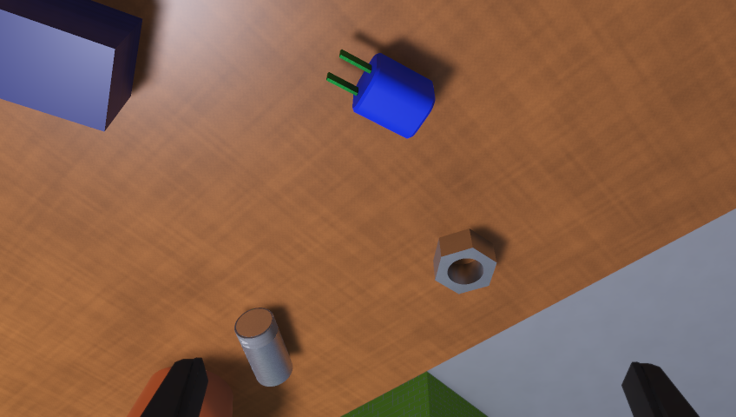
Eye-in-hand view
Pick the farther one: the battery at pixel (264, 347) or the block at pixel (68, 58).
battery
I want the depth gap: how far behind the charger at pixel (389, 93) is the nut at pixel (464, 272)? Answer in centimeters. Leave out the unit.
9.3
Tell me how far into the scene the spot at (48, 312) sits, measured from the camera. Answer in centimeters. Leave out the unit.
39.2
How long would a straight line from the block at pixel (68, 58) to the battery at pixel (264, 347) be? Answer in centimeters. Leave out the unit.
20.5
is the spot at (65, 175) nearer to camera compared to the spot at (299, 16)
no
